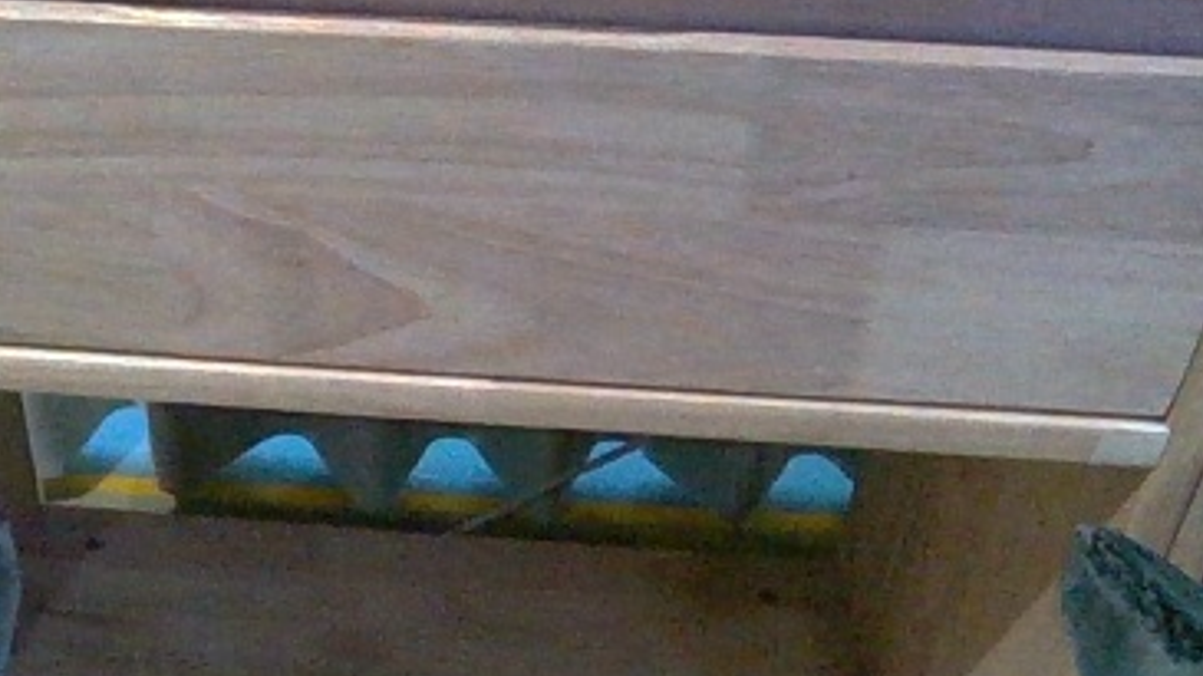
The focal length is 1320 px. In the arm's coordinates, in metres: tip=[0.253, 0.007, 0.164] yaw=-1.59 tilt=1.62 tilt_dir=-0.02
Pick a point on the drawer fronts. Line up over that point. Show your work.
Drawer fronts: at (420, 186)
Spot straight below the gripper: below the image
Gap right in the image ≈ -0.004 m
Gap up in the image ≈ 0.317 m
Image right, in the arm's axes = (cos(yaw), sin(yaw)) = (cos(-1.59), sin(-1.59)) = (-0.019, -1.000)
Image up, in the arm's axes = (-sin(yaw), cos(yaw)) = (1.000, -0.019)
Move = gap right × image right + gap up × image up = -0.004 × (-0.019, -1.000) + 0.317 × (1.000, -0.019) = (0.317, -0.002) m
Goal = tip + move = (0.253, 0.007) + (0.317, -0.002) = (0.570, 0.005) m
Distance to move = √(0.317² + (-0.002)²) = 0.317 m
Lined up to begin with (within 0.02 m)? 0.317 ≥ 0.02, so no
